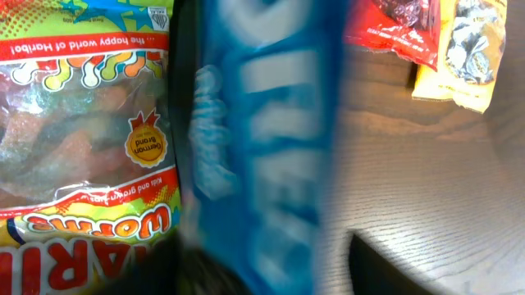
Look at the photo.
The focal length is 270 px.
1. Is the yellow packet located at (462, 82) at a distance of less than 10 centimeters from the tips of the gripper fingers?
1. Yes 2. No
2. No
